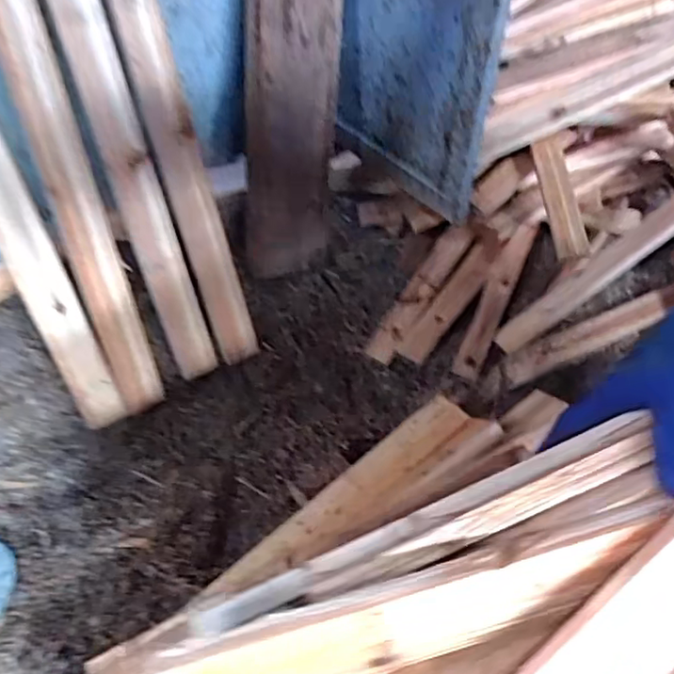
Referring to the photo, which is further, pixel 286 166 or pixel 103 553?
pixel 286 166

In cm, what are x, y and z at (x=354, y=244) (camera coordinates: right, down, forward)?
(3.1, -15.5, 106.2)

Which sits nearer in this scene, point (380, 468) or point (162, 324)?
point (380, 468)

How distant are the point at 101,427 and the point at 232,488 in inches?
7.74

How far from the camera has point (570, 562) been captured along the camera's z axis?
0.338 metres

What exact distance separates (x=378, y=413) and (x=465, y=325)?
20.5 cm

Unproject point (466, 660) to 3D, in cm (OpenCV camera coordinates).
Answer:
(7.9, 19.6, 37.1)

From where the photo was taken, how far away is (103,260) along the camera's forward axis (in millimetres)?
761

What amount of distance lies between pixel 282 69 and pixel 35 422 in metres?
0.568

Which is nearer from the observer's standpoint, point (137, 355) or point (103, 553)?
point (103, 553)

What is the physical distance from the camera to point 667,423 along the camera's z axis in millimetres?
345

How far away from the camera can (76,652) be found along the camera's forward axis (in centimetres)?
66.5

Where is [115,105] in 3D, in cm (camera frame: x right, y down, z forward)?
(-24.2, -25.2, 69.9)

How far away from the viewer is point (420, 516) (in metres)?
0.406

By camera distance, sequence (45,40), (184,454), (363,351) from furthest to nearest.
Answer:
1. (363,351)
2. (184,454)
3. (45,40)

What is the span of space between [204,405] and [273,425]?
4.00 inches

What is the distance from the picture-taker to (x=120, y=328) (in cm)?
80.0

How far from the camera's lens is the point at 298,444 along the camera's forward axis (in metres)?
0.828

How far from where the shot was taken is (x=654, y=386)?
0.356m

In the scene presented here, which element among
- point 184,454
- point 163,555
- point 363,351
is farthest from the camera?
point 363,351

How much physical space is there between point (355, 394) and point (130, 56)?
0.503m

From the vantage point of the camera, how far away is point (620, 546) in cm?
33.4

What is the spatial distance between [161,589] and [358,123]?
2.345 feet
